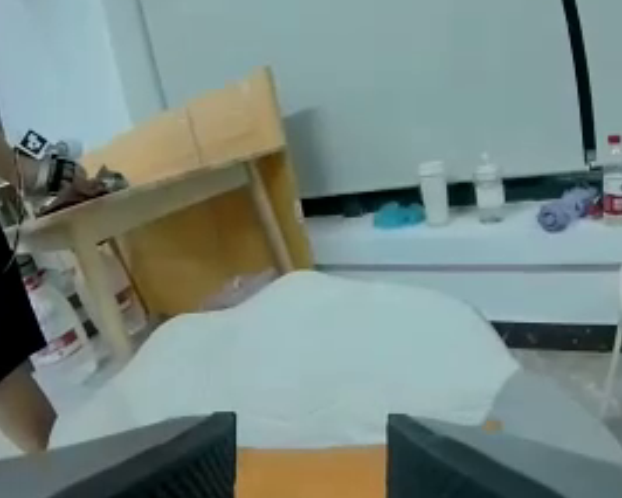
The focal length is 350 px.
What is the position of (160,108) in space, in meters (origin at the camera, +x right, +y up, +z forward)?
(-0.768, 0.716, 1.615)

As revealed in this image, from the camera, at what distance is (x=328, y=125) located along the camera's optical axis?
124.2cm

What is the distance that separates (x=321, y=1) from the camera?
1058mm

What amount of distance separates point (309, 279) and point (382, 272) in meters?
0.59

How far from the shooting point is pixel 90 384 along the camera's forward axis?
52.39 inches

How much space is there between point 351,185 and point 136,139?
101.3 cm

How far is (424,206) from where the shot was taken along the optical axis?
1.08 meters

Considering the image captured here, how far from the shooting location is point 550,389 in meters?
0.35

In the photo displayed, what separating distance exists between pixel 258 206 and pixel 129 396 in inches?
28.09

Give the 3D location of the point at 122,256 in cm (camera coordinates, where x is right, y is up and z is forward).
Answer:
(-110.1, -4.4, 188.4)

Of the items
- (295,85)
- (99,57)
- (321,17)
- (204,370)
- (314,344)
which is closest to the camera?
(314,344)

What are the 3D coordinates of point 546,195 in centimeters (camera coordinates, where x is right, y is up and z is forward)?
(75.8, 17.1, 99.6)

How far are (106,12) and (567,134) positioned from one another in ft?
6.51

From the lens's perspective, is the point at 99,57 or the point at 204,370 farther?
the point at 99,57

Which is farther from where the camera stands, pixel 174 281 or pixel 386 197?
pixel 174 281

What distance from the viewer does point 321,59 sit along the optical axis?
1153 millimetres

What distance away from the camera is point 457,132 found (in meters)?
1.02

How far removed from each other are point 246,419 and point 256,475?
0.19 meters

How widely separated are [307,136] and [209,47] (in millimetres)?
627

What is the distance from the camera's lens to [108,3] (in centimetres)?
134.4

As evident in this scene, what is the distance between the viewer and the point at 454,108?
3.283ft

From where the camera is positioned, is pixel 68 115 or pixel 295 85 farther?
pixel 68 115

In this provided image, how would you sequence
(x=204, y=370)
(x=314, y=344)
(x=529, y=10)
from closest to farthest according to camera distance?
(x=314, y=344) → (x=204, y=370) → (x=529, y=10)
